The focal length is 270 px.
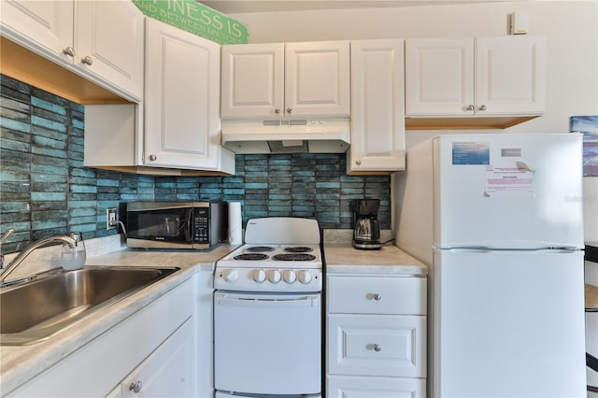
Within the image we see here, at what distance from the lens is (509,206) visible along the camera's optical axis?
121 cm

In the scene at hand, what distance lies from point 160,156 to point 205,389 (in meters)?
1.27

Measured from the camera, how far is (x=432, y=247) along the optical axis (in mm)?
1310

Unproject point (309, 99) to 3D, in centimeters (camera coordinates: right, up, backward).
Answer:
(7, 62, -166)

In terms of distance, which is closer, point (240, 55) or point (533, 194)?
point (533, 194)

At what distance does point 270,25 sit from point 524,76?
5.66 ft

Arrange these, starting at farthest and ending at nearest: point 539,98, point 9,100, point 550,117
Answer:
point 550,117, point 539,98, point 9,100

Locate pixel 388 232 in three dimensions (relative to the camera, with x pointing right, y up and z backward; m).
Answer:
(0.65, -0.24, -1.96)

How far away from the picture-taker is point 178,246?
5.58 feet

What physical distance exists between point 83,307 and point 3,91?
3.16ft

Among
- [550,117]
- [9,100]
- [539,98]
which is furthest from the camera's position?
[550,117]

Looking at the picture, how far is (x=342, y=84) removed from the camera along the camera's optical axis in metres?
1.65

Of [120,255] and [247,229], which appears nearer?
[120,255]

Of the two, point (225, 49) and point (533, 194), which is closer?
point (533, 194)

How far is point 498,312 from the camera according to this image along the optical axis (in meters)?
1.22

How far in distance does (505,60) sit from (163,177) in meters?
2.42

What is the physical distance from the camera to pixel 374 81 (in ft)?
5.38

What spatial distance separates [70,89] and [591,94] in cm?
321

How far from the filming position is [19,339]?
25.4 inches

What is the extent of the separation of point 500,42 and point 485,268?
1.35 meters

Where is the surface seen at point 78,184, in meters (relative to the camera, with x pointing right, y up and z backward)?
(-1.19, 0.08, -1.44)

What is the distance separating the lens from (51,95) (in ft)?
4.21

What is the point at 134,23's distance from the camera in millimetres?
1406
